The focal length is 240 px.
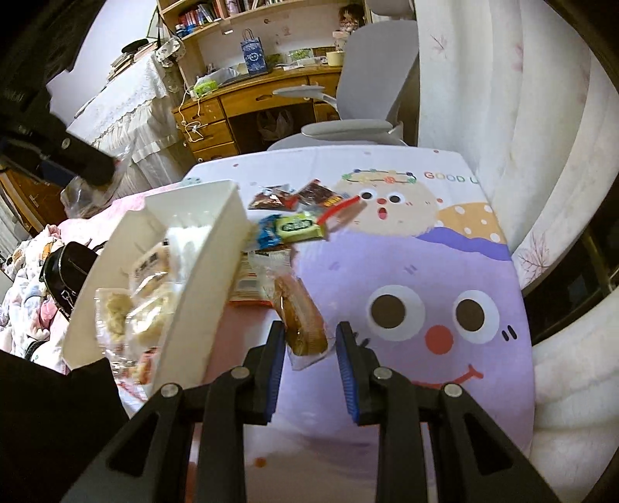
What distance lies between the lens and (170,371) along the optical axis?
0.584 feet

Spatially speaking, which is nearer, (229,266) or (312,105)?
(229,266)

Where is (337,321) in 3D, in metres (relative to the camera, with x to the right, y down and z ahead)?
(0.029, 0.060, 0.255)

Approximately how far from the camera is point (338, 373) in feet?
0.73

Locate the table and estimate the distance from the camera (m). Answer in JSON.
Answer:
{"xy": [445, 271], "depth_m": 0.263}

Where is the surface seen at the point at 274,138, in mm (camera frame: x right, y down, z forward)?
(-250, -896, 1474)

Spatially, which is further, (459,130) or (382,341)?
(459,130)

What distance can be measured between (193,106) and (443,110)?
1.28m

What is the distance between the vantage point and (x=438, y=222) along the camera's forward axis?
308 mm

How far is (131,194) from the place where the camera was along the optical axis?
1407 millimetres

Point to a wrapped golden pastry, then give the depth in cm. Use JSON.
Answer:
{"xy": [304, 321], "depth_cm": 12.0}

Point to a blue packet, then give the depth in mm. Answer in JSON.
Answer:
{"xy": [271, 232], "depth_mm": 310}

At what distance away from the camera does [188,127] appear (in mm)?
1117

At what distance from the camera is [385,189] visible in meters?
0.36

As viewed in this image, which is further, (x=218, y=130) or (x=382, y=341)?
(x=218, y=130)

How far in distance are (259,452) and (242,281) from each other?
0.668 feet

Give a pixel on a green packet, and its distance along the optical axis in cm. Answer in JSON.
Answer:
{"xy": [300, 228], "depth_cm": 31.6}

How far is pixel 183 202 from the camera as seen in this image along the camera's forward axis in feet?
1.12

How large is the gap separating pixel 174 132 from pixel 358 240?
5.070 ft

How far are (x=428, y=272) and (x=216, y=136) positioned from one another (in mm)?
1407

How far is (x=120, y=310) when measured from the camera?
248mm
